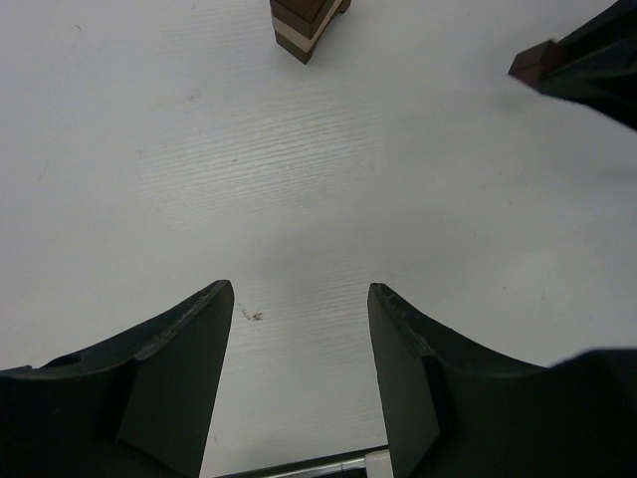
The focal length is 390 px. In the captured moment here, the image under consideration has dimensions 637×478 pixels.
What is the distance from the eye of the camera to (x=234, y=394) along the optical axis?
13.20 inches

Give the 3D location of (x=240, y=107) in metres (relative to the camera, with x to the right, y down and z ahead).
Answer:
(-0.059, -0.111, 0.311)

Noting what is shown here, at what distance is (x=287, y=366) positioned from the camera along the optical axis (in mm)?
334

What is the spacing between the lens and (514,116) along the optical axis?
1.039ft

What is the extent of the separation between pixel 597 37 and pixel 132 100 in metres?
0.310

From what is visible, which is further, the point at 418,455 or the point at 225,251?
the point at 225,251

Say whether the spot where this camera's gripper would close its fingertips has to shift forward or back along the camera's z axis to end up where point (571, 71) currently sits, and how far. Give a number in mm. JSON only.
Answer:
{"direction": "forward", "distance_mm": 49}

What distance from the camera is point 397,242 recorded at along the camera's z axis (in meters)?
0.325

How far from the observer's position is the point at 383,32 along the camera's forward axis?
30.7cm

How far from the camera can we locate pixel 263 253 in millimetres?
323

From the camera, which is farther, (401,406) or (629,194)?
(629,194)

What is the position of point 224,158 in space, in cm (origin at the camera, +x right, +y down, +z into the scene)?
(-7.3, -7.0, 31.5)

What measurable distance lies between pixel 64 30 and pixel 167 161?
12.8 cm

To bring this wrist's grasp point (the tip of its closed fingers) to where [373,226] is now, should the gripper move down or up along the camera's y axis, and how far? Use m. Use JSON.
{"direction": "up", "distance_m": 0.032}

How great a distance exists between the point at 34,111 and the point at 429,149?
320 mm

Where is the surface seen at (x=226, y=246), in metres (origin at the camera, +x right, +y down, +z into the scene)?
(-0.073, 0.001, 0.322)

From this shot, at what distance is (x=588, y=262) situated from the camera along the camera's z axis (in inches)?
13.03

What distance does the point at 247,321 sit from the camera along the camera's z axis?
0.329 meters

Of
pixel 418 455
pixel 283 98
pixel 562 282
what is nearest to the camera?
pixel 418 455

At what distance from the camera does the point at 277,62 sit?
30.8cm

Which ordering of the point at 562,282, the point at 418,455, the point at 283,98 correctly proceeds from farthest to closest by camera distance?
the point at 562,282
the point at 283,98
the point at 418,455

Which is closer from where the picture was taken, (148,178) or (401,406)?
(401,406)

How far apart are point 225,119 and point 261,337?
181 mm

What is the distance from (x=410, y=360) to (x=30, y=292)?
35.1 centimetres

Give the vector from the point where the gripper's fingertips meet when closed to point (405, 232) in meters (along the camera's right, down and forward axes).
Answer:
(0.081, -0.028, 0.175)

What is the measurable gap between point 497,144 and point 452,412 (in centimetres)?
30.8

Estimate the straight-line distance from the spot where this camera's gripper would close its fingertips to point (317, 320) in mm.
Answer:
187
